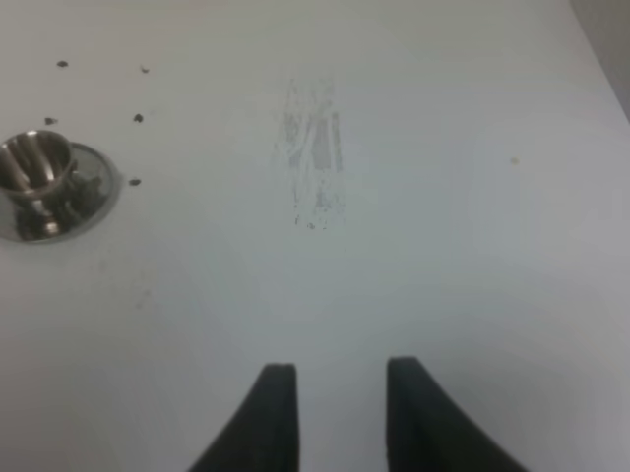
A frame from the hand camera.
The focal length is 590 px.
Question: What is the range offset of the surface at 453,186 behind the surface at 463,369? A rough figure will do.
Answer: 9cm.

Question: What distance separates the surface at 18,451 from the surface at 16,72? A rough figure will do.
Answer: 53cm.

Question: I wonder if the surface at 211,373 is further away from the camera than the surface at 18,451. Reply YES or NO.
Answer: YES.

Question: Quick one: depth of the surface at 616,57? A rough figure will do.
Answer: 53cm.

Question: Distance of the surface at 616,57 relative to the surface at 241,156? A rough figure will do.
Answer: 34cm.

